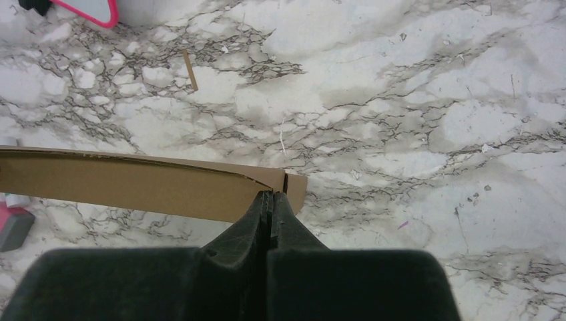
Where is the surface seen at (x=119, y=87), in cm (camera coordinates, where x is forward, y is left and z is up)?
(33.1, 19.0, 8.5)

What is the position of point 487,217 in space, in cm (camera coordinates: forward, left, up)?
(26.6, -18.8, -5.1)

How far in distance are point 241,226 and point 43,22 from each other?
1.402 ft

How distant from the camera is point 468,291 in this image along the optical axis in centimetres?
26.5

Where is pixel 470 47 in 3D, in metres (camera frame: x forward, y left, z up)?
(0.277, -0.179, 0.110)

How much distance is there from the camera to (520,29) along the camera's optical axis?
272 millimetres

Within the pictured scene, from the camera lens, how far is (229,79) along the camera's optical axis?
0.31 m

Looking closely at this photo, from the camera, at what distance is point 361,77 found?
0.955ft

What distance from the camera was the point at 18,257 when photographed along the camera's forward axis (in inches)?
13.32

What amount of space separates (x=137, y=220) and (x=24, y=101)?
0.21 m

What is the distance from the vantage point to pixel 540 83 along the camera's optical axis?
0.27 m

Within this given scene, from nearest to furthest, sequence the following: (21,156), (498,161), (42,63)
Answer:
(21,156) < (498,161) < (42,63)

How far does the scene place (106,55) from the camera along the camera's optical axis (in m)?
0.34

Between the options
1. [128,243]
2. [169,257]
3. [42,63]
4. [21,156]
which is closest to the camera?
[169,257]

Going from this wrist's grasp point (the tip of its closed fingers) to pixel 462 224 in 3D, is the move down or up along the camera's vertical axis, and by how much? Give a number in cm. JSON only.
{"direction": "down", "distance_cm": 3.9}

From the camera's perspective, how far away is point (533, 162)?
0.863 ft

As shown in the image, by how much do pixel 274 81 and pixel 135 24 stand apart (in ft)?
0.59

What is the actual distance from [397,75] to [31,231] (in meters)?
0.45

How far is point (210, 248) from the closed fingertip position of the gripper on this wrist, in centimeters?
7.2

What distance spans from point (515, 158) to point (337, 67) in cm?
18.8

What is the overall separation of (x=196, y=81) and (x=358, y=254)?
12.54 inches

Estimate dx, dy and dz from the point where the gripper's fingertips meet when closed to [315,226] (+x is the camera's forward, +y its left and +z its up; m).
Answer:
(0.140, -0.036, -0.045)

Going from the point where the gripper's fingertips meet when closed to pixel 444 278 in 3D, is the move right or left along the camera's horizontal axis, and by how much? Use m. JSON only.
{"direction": "right", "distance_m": 0.023}

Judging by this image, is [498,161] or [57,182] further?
[498,161]

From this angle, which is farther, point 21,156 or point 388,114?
point 388,114

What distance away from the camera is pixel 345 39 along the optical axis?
29.6 centimetres

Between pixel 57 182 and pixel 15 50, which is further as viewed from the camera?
pixel 15 50
